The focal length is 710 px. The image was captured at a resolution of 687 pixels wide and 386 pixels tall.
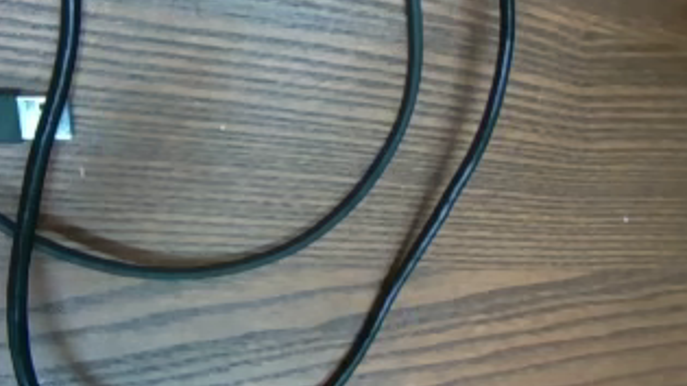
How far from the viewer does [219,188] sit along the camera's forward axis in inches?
9.25

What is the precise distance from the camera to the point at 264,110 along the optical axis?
234mm

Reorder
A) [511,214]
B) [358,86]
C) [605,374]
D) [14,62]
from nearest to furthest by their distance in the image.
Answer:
[14,62]
[358,86]
[511,214]
[605,374]

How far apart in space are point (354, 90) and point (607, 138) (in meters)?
0.100

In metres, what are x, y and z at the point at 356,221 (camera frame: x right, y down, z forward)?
(0.005, 0.010, 0.247)

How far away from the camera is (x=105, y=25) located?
22.0cm

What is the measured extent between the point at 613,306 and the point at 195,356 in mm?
164

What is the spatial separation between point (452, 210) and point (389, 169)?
0.028m

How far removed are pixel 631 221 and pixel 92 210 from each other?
19.5 centimetres

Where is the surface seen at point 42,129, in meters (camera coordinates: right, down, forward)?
(-0.081, -0.016, 0.212)

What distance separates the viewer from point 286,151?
0.238 meters

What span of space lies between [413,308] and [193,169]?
0.090 metres

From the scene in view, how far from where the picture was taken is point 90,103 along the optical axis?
8.77 inches

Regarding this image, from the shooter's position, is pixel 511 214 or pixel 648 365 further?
pixel 648 365

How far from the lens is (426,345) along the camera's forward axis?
10.27 inches

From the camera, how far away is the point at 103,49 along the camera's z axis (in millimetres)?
221

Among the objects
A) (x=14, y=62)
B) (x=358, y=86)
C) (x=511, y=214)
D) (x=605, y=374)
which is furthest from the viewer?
(x=605, y=374)

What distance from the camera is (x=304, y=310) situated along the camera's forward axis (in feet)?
0.814

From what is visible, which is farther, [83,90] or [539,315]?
[539,315]

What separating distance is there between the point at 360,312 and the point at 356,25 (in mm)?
98

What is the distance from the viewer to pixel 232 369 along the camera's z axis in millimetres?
246

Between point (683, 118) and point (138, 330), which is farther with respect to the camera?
point (683, 118)

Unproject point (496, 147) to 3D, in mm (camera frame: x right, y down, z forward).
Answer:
(55, -16, 254)
